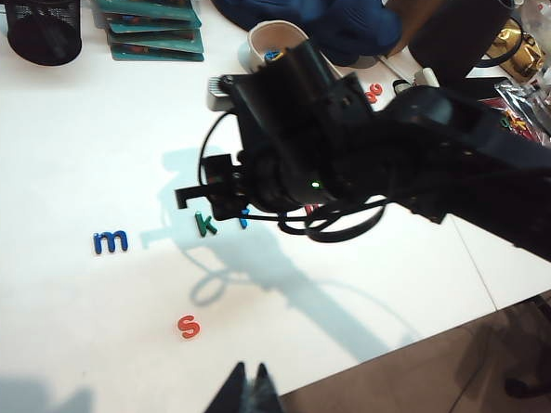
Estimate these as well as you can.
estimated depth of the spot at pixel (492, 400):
1411 mm.
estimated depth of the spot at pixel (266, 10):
677 mm.
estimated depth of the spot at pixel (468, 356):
1457 mm.
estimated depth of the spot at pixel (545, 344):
1607 mm.
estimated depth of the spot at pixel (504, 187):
213 mm.
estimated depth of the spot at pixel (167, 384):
434 mm.
